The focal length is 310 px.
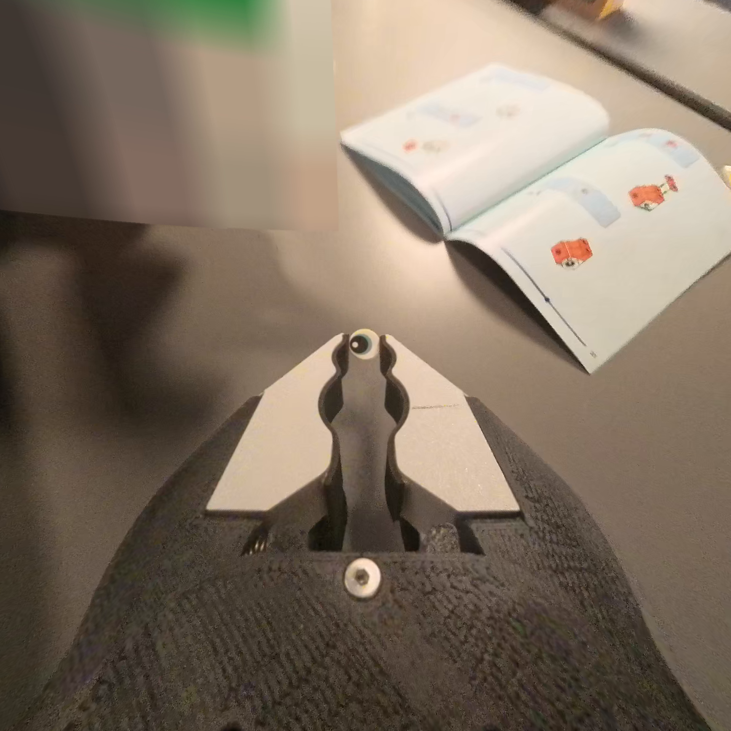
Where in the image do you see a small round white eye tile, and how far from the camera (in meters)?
(363,343), 0.153 meters

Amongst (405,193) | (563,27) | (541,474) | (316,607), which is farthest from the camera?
(563,27)

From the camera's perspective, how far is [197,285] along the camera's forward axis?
19.4 centimetres

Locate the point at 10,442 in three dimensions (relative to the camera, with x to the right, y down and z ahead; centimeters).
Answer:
(-18.4, 4.0, 15.9)

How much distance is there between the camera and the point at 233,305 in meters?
0.189

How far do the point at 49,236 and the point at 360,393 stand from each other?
0.239 meters

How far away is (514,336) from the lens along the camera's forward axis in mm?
180

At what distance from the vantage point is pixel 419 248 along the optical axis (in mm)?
205

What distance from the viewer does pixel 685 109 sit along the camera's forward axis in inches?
10.18

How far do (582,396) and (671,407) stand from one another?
1.81 inches

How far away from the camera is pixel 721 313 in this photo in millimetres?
185

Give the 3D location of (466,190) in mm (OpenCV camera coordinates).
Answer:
(68, -118, 207)

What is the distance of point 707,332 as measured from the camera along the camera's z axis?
7.10 inches

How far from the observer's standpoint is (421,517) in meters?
0.070

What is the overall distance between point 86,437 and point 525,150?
0.329 meters

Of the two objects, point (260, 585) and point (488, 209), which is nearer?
point (260, 585)

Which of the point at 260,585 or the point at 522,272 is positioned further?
the point at 522,272

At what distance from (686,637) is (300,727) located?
18.0 centimetres
